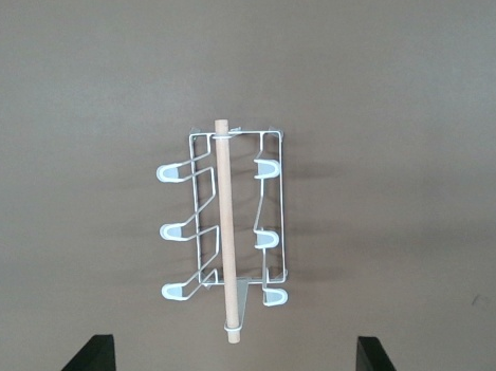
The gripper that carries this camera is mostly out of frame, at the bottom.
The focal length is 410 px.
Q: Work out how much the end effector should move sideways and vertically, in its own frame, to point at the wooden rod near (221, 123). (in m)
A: 0.031 to the left and 0.125 up
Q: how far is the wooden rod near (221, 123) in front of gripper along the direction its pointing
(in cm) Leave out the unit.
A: 27.0
